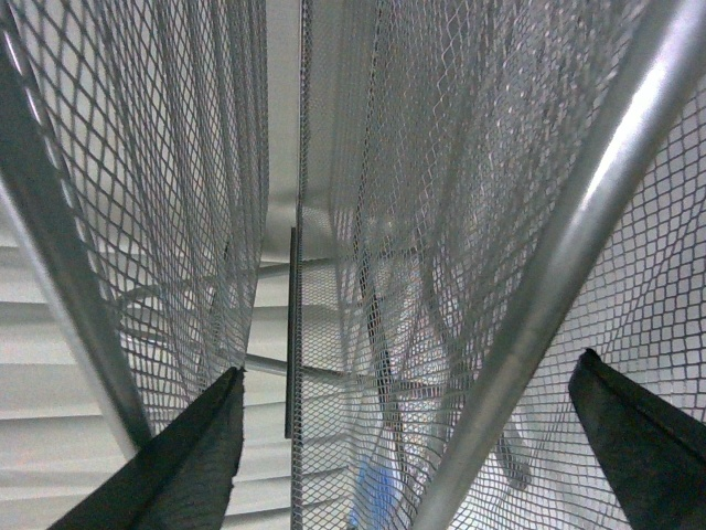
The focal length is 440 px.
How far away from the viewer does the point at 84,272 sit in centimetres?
6.0

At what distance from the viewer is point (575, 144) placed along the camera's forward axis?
0.299 feet

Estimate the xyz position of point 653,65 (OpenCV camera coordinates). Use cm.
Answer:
(4.4, -3.0, 6.4)

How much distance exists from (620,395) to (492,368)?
0.03 metres

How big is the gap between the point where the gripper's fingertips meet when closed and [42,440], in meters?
0.62

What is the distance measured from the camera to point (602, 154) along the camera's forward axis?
0.07 meters

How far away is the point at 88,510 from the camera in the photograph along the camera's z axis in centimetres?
6.1

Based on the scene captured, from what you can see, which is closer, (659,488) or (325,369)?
(659,488)

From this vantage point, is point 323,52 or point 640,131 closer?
point 640,131

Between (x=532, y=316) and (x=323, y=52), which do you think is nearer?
(x=532, y=316)

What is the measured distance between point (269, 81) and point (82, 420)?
0.46 m

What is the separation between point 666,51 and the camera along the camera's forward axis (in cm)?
6.1

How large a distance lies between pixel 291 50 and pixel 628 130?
304 mm

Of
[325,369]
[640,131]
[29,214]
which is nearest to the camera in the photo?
[29,214]

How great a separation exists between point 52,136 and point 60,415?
23.01 inches

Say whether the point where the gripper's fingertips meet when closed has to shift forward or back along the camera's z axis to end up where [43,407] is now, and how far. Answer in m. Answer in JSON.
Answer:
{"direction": "forward", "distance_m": 0.403}

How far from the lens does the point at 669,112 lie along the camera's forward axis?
0.225ft

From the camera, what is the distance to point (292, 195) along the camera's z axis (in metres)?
0.41

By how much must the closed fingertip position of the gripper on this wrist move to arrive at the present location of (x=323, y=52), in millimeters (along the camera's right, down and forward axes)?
(-30, -184, 224)

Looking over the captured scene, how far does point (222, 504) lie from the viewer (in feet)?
0.29

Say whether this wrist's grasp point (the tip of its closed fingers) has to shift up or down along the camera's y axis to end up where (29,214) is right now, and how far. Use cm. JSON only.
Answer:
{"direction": "up", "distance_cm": 2.9}

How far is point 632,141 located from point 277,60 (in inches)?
12.26

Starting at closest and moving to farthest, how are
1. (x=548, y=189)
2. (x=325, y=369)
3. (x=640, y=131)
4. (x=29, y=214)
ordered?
(x=29, y=214), (x=640, y=131), (x=548, y=189), (x=325, y=369)

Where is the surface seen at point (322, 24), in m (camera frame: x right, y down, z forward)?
(-0.022, -0.175, 0.311)

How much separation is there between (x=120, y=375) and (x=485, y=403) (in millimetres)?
63

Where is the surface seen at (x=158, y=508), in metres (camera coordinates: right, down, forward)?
(-0.029, 0.035, 0.065)

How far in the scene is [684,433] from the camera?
73 millimetres
